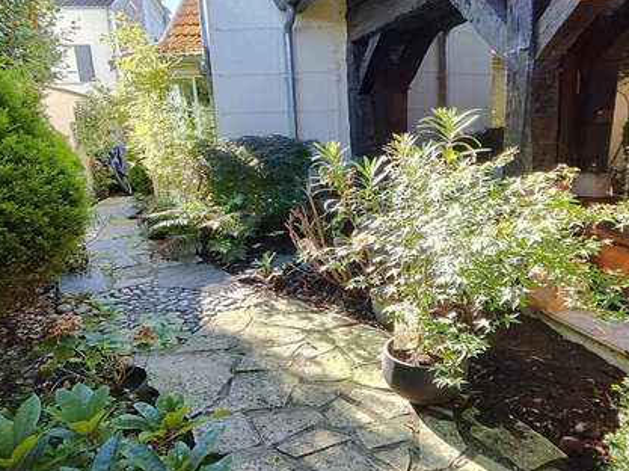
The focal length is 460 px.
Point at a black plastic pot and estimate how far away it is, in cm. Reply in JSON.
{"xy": [415, 381], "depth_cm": 177.0}
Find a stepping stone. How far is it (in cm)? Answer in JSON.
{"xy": [518, 446], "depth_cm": 161.1}
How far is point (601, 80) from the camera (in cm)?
230.0
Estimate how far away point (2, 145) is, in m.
1.539
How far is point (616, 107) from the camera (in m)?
2.232
